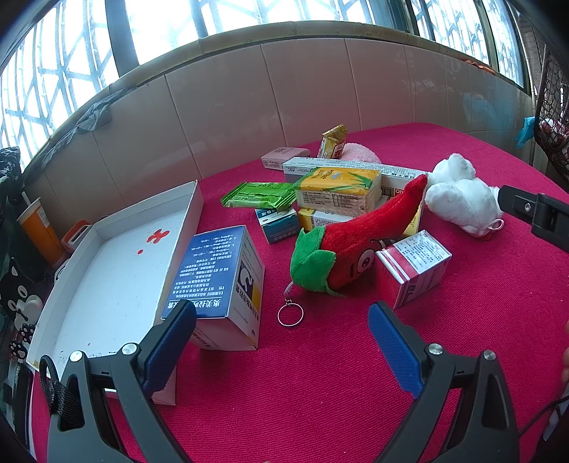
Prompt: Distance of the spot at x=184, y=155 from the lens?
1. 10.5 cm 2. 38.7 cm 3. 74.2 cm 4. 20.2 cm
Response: 2

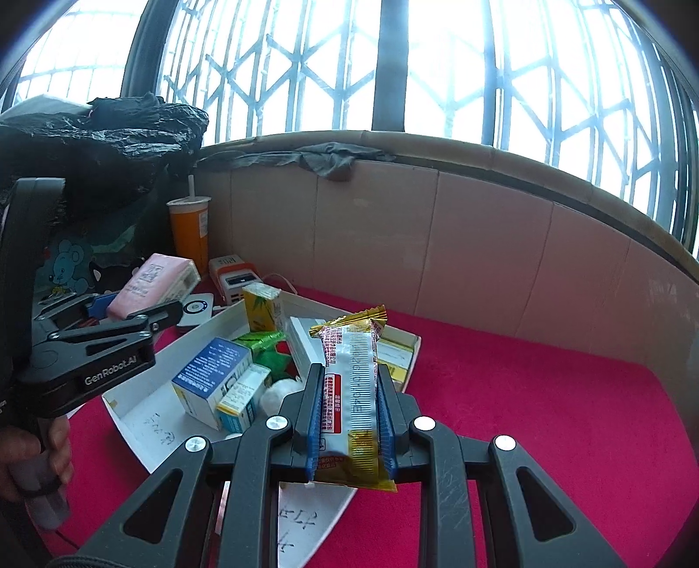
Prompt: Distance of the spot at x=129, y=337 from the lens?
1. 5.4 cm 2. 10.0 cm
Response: 2

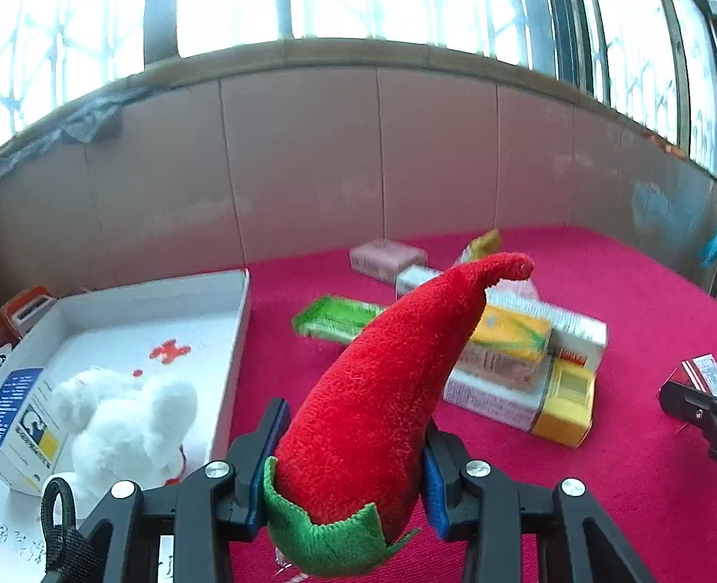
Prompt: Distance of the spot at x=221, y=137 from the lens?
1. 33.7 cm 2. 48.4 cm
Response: 1

